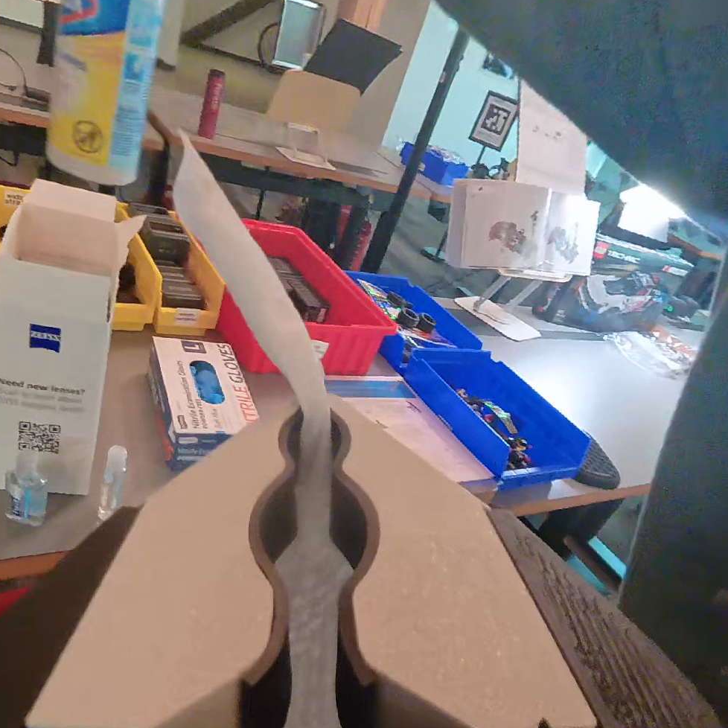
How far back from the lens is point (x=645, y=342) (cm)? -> 192.3 cm
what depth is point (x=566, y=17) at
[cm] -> 44.4 cm
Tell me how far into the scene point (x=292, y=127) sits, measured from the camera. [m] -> 2.550 m
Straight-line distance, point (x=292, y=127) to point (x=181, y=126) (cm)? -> 44.3 cm
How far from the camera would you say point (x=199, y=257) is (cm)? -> 104.7 cm
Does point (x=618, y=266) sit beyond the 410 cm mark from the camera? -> no
